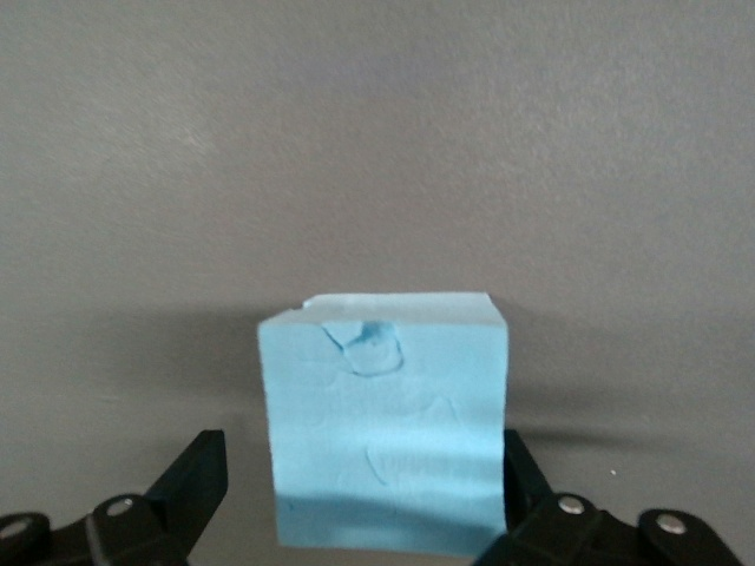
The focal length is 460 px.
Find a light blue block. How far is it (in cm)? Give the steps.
Pixel: (386, 383)
Endpoints: (269, 423), (503, 423)
Apparent size = 503 - 269 = 234 px
Real size ≈ 5.6 cm
Distance from the camera = focal length * real size / apparent size = 460 * 5.6 / 234 = 11.0 cm
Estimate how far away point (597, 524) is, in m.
0.098
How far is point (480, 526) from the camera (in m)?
0.110
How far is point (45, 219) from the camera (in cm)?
17.5
